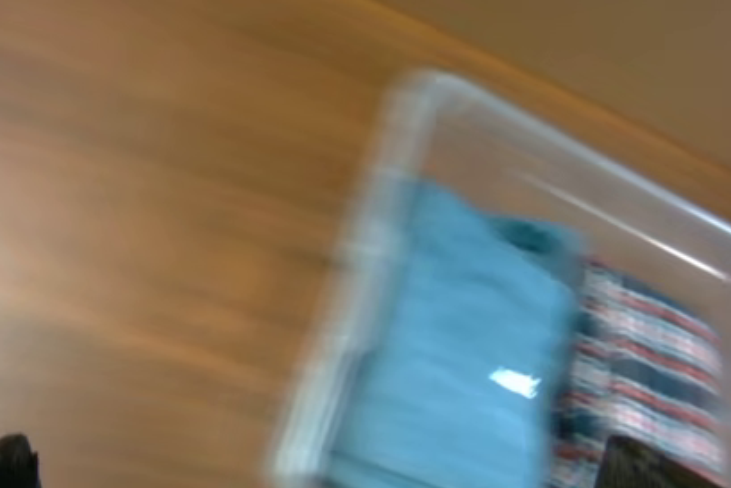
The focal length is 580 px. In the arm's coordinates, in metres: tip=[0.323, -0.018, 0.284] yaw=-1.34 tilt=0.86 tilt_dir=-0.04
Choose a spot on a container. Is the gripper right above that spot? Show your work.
Container: pixel (462, 140)
Going straight down, the gripper lands at: (173, 474)
Offset right in the picture ≈ 0.158 m
Offset up in the picture ≈ 0.210 m
Picture right, in the arm's axes = (cos(yaw), sin(yaw)) = (cos(-1.34), sin(-1.34)) = (0.229, -0.973)
Picture up, in the arm's axes = (-sin(yaw), cos(yaw)) = (0.973, 0.229)
Move = offset right × picture right + offset up × picture up = 0.158 × (0.229, -0.973) + 0.210 × (0.973, 0.229) = (0.241, -0.106) m
Target = tip + move = (0.323, -0.018) + (0.241, -0.106) = (0.564, -0.124) m
Distance to move = √(0.241² + (-0.106)²) = 0.263 m
Lined up (within 0.02 m)? 0.263 ≥ 0.02, so no
